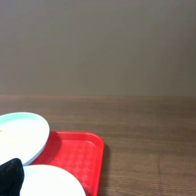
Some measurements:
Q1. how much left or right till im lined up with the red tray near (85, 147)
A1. Left: 0.056 m

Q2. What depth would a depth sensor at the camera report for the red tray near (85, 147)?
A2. 0.384 m

